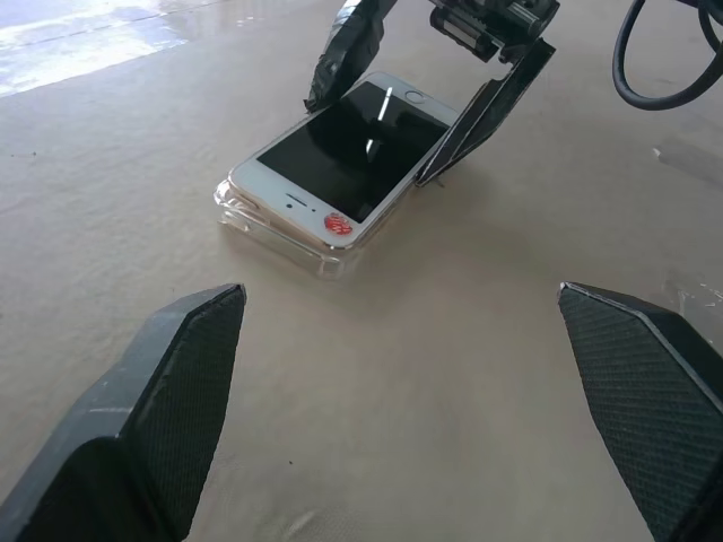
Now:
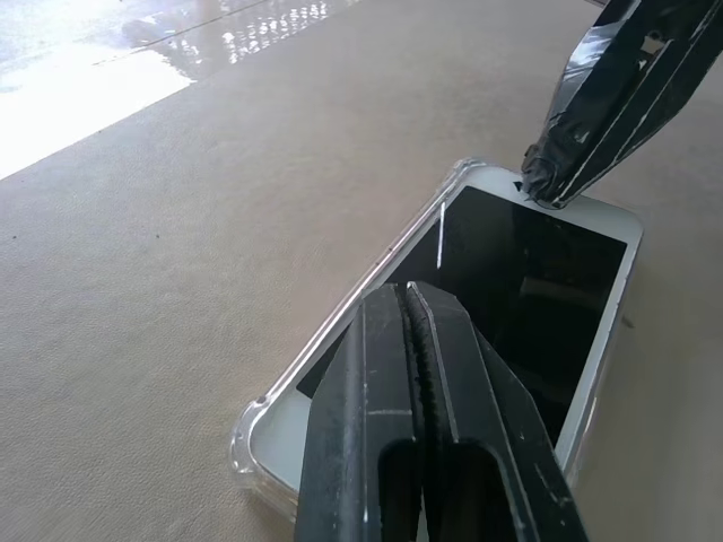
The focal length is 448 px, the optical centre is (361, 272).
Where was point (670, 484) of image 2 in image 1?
[427, 246]
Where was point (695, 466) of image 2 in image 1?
[445, 243]
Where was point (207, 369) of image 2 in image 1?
[192, 168]
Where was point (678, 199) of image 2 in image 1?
[502, 135]
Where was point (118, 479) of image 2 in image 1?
[142, 199]
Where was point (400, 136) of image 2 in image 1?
hidden
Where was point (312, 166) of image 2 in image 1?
[270, 91]
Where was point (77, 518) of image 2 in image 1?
[122, 209]
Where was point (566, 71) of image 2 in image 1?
moved
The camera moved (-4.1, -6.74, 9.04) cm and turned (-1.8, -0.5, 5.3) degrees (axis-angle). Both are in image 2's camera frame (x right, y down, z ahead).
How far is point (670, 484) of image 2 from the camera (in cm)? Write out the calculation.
Match in image 1: (427, 246)
Lens distortion: small
Without the rotation = (427, 246) rotated by (1.8, 0.5, -5.3) degrees = (428, 226)
Disparity in y = 226 - 484 = -258 px
Pixels from centre = 226 - 272 = -46 px
Depth = (focal length * move down - pixels from centre * move ahead) / disparity = (448 * (-6.74) - (-46) * 9.04) / (-258) = (-3019.52 - (-415.84)) / (-258) = -2603.68 / (-258) = 10.1 cm
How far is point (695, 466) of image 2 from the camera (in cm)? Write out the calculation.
Match in image 1: (445, 243)
Lens distortion: small
Without the rotation = (445, 243) rotated by (1.8, 0.5, -5.3) degrees = (446, 221)
Disparity in x = 446 - 695 = -249 px
Pixels from centre = 446 - 361 = 85 px
Depth = (focal length * move right - pixels from centre * move ahead) / disparity = (448 * (-4.1) - 85 * 9.04) / (-249) = (-1836.8 - 768.4) / (-249) = -2605.2 / (-249) = 10.5 cm
